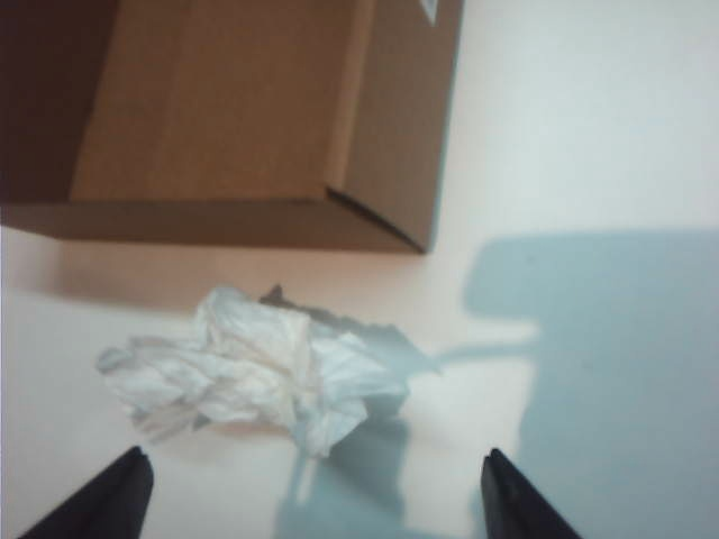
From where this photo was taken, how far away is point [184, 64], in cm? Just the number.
24.6
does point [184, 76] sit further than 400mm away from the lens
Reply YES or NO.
NO
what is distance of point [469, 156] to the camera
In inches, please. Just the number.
6.8
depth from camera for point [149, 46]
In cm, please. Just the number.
26.2
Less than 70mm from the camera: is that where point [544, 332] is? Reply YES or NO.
NO
